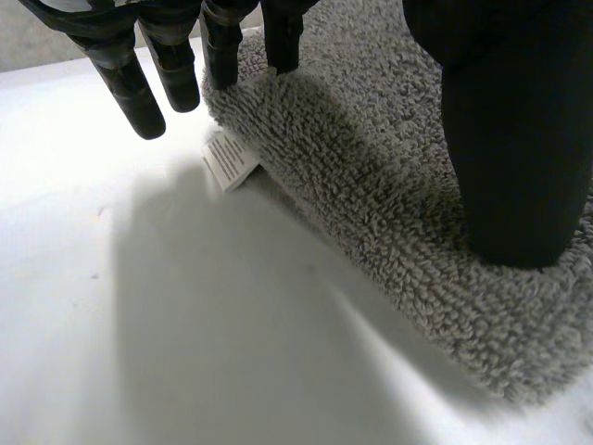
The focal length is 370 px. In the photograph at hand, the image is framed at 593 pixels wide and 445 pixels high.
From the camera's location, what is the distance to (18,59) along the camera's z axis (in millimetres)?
537

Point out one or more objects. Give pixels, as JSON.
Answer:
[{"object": "small white label", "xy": [229, 157]}]

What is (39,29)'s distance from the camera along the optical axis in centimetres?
52.7
